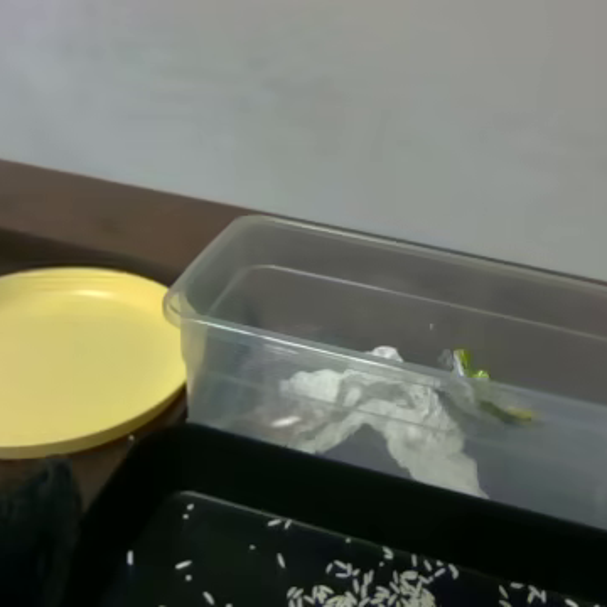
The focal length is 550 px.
**Question:** remaining TCP advance to the black tray at (x=204, y=483) (cm)? Answer in a sentence.
**Answer:** Projected onto the approach axis, the distance from the fingertips to the black tray at (x=204, y=483) comes to 14.4 centimetres.

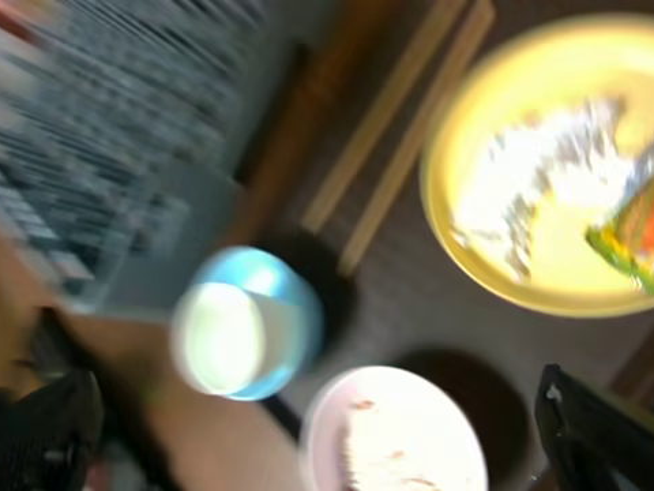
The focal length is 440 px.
**Question:** remaining TCP advance to the yellow plate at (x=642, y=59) (cm)? Answer in a sentence.
**Answer:** Projected onto the approach axis, the distance from the fingertips to the yellow plate comes to 22.2 centimetres.

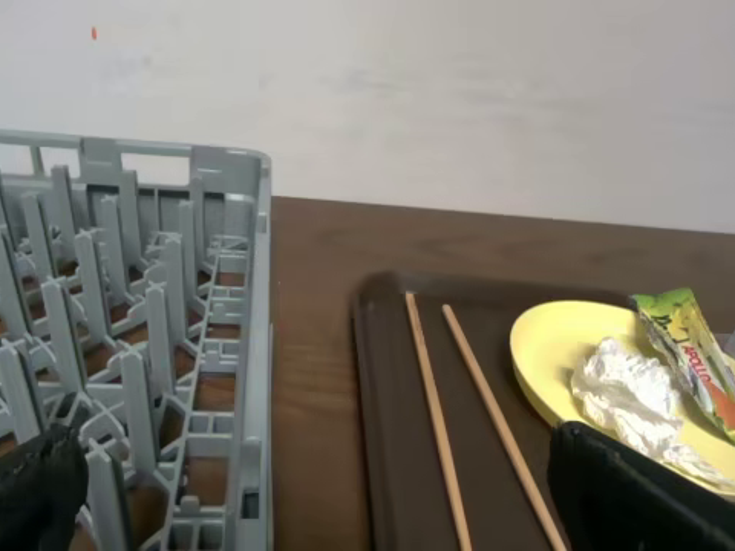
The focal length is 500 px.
**Question:** remaining TCP advance to the yellow plate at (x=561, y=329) (cm)? Answer in a sentence.
**Answer:** Projected onto the approach axis, the distance from the fingertips to the yellow plate comes to 27.6 centimetres.

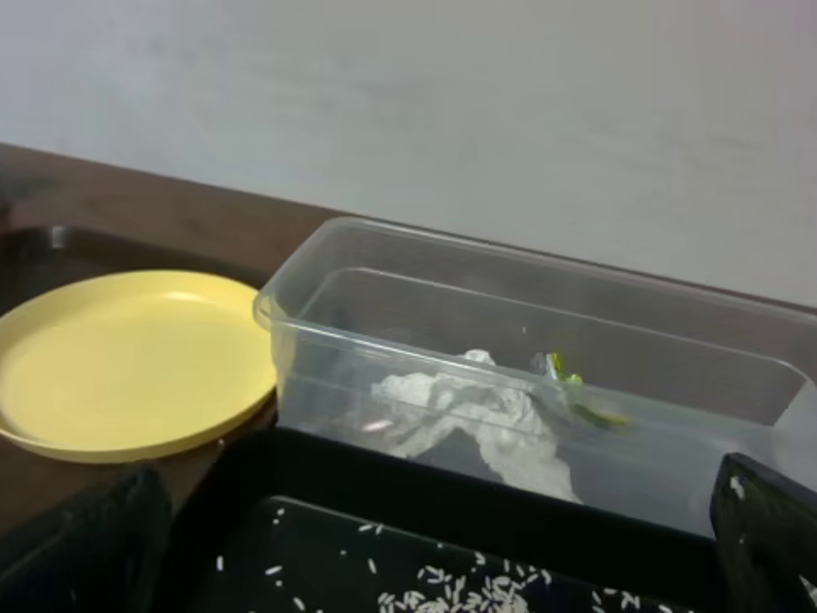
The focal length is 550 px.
**Question:** remaining TCP advance to the black tray at (x=295, y=501) (cm)? Answer in a sentence.
**Answer:** Projected onto the approach axis, the distance from the fingertips to the black tray at (x=295, y=501) comes to 14.3 centimetres.

